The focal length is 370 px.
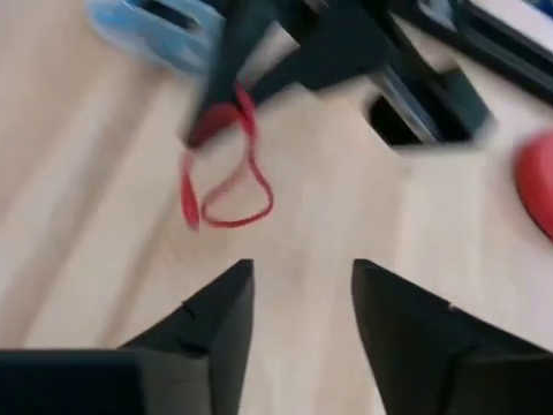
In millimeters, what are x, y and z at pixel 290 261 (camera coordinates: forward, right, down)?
(287, 11, 41)

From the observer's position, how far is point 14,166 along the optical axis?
238 millimetres

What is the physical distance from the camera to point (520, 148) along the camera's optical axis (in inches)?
17.29

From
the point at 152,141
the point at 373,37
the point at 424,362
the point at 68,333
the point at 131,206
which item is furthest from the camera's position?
the point at 152,141

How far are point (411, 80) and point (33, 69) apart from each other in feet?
0.851

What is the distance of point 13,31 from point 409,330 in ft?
1.088

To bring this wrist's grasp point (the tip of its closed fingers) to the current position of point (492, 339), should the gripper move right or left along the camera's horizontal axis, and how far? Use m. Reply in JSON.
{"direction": "right", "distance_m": 0.028}

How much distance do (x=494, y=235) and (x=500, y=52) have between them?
242 mm

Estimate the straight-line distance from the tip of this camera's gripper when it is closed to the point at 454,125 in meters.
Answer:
0.102

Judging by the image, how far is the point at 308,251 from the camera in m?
0.296

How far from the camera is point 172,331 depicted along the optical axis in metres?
0.063

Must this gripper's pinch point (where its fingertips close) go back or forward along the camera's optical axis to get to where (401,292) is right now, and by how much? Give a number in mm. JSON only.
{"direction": "back", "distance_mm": 27}

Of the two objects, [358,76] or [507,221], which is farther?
[507,221]

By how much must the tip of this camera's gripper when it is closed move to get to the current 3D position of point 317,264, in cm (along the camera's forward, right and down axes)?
(18.5, 2.5, 2.6)

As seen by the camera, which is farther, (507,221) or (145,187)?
(507,221)

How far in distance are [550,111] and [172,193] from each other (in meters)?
0.496

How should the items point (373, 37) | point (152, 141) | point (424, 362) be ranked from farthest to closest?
point (152, 141) → point (373, 37) → point (424, 362)

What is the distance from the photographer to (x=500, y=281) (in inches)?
14.15

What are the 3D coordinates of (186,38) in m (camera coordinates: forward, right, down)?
(0.274, -0.067, -0.125)

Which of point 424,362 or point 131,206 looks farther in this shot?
point 131,206

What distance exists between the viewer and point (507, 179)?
1.357ft

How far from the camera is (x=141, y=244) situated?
0.824ft

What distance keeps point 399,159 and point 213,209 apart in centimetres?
19.3

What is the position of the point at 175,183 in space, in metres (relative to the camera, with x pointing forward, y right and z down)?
(0.274, -0.075, -0.017)

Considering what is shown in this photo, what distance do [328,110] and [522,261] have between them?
0.812ft

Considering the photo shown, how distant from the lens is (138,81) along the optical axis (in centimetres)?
29.1

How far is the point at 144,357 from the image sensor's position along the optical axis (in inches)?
1.38
